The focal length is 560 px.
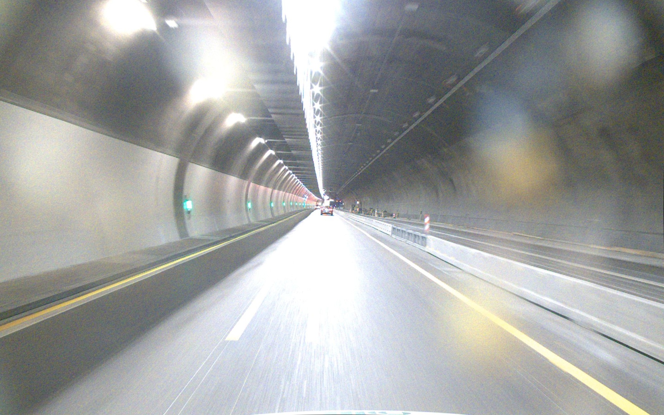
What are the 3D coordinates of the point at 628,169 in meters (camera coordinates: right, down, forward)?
(10.39, -1.19, 19.94)

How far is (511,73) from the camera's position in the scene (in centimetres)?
2268

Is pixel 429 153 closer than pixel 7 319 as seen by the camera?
No

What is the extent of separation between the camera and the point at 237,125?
2724cm

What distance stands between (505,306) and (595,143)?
1525cm

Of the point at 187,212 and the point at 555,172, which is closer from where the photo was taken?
the point at 187,212

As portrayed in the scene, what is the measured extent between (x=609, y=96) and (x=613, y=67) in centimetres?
164

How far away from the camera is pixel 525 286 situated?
9.62 metres

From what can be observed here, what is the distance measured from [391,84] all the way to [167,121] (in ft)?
53.8

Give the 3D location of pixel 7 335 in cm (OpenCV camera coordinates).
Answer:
(-373, 142, 632)

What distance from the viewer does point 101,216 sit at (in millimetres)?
14379

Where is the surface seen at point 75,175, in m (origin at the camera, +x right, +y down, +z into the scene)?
(-6.03, -0.63, 12.86)

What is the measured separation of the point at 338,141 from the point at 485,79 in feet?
118

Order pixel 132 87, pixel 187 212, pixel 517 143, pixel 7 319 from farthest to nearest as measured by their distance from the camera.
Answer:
1. pixel 517 143
2. pixel 187 212
3. pixel 132 87
4. pixel 7 319

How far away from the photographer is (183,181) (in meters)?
22.7

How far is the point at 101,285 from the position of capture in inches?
403

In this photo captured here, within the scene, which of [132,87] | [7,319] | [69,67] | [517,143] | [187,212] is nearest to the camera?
[7,319]

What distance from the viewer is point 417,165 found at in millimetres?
54506

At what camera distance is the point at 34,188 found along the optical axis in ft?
36.5

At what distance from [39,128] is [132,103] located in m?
4.03

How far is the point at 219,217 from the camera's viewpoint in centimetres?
3044

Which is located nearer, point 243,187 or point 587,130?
point 587,130

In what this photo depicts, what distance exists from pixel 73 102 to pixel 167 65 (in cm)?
374
